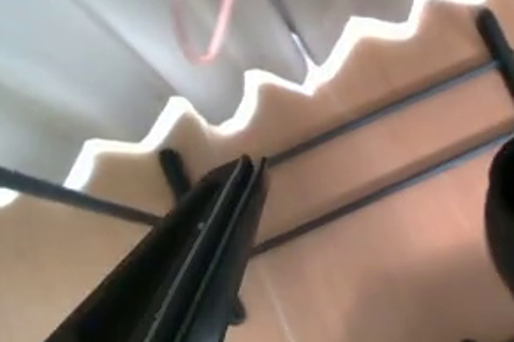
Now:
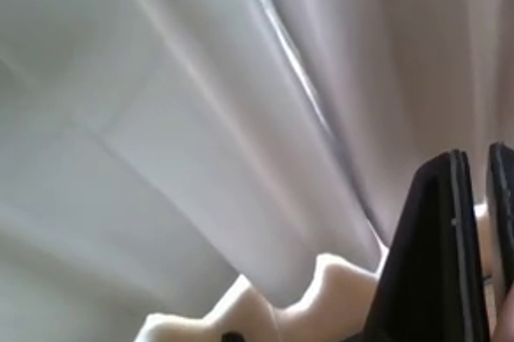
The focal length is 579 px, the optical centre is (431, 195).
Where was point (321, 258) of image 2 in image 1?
[250, 74]
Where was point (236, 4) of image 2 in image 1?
out of view
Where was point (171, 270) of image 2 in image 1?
[99, 86]
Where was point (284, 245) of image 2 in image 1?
[211, 64]
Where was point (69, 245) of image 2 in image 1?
out of view
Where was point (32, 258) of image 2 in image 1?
out of view
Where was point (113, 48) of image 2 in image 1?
out of view
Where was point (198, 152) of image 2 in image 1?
out of view
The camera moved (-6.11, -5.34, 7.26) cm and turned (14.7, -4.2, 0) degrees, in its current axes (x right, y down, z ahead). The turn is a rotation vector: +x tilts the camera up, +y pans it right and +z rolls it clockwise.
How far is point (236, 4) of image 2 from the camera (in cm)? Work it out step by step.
In image 1: out of view, so can't triangulate
Depth by eye ≈ 56.2 cm
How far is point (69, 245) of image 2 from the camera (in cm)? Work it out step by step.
In image 1: out of view, so can't triangulate
Depth by eye ≈ 79.1 cm
